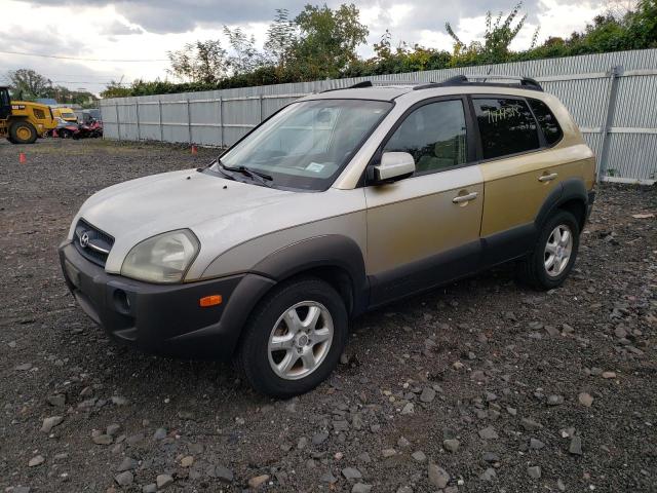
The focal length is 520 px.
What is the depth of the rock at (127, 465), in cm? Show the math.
Edge pixels: (129, 457), (119, 471)
True size ≈ 9.0 cm
Size in pixels = √((129 − 119)² + (471 − 457)²) = 17 px
Depth = focal length × true size ÷ size in pixels = 520 × 9.0 ÷ 17 = 275.3 cm
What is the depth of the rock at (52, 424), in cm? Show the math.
Edge pixels: (41, 431), (61, 416)
True size ≈ 13.6 cm
Size in pixels = √((61 − 41)² + (431 − 416)²) = 25 px
Depth = focal length × true size ÷ size in pixels = 520 × 13.6 ÷ 25 = 282.9 cm
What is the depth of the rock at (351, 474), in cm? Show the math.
Edge pixels: (342, 474), (360, 472)
True size ≈ 8.6 cm
Size in pixels = √((360 − 342)² + (474 − 472)²) = 18 px
Depth = focal length × true size ÷ size in pixels = 520 × 8.6 ÷ 18 = 248.4 cm
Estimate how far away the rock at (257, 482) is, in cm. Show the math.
Edge pixels: (248, 484), (269, 478)
True size ≈ 10.4 cm
Size in pixels = √((269 − 248)² + (484 − 478)²) = 22 px
Depth = focal length × true size ÷ size in pixels = 520 × 10.4 ÷ 22 = 245.8 cm
